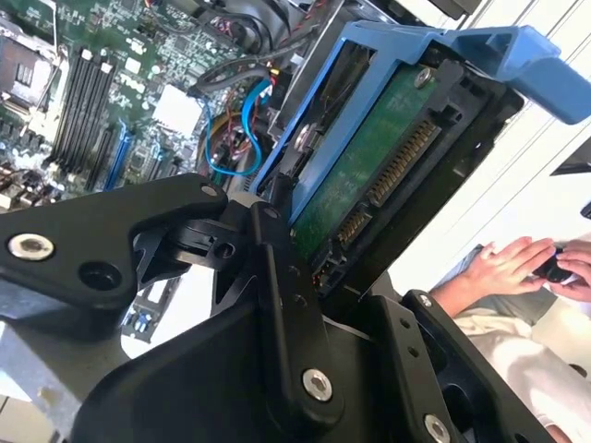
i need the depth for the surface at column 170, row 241 4.1 inches.
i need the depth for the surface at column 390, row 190 3.8 inches.
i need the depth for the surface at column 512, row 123 16.9 inches.
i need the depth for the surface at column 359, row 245 4.0 inches.
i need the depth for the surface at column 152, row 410 2.2 inches.
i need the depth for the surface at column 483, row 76 3.2 inches.
